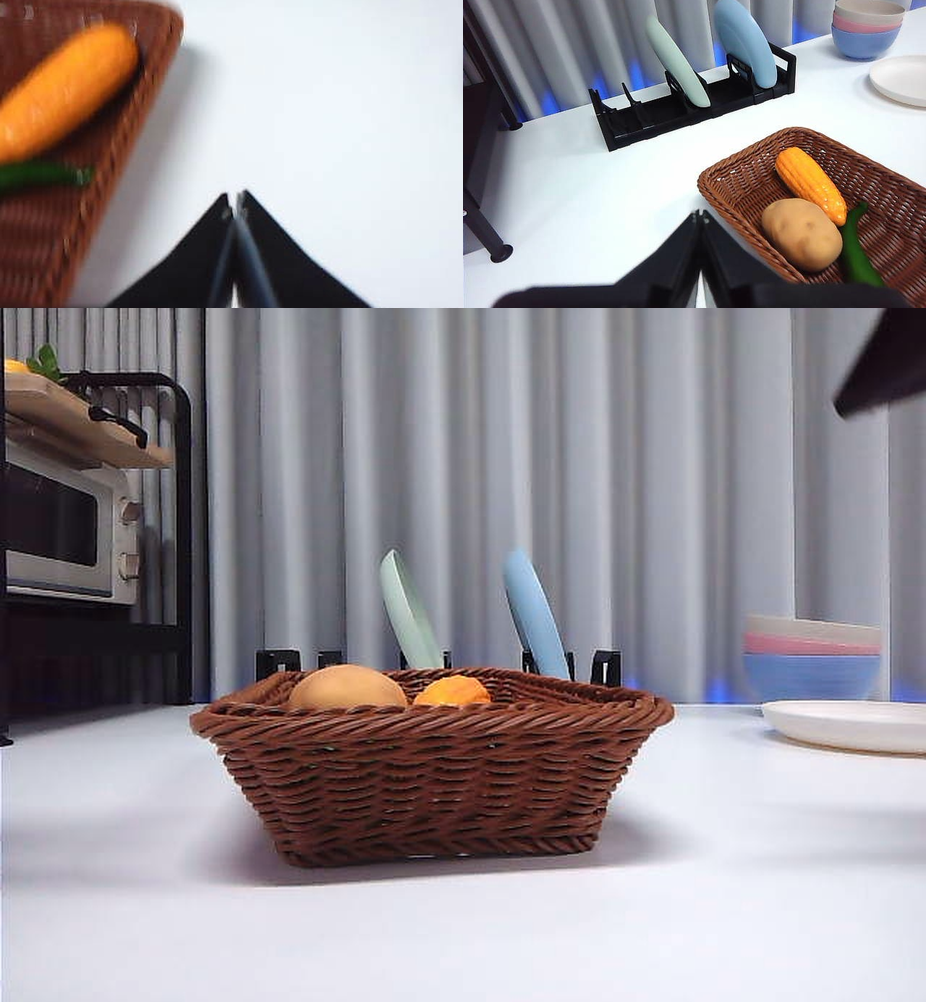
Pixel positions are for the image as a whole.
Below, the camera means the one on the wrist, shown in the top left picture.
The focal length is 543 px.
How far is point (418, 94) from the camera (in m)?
0.41
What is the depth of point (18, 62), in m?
0.43
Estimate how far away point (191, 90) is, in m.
0.42
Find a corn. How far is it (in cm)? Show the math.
Location: (59, 92)
Edges: (33, 70), (81, 125)
Apparent span = √((81 − 33)² + (125 − 70)²) = 73 px
Actual span ≈ 4.6 cm
Distance = focal length × actual span ÷ apparent span = 543 × 4.6 ÷ 73 = 34.2 cm
